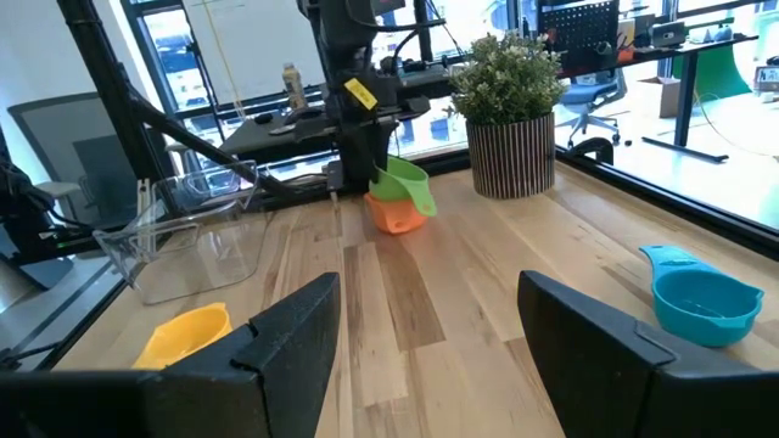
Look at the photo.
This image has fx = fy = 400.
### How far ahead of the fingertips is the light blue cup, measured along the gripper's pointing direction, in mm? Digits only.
173

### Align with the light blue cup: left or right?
right

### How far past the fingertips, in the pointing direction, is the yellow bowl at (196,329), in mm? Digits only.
225

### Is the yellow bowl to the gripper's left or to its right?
left

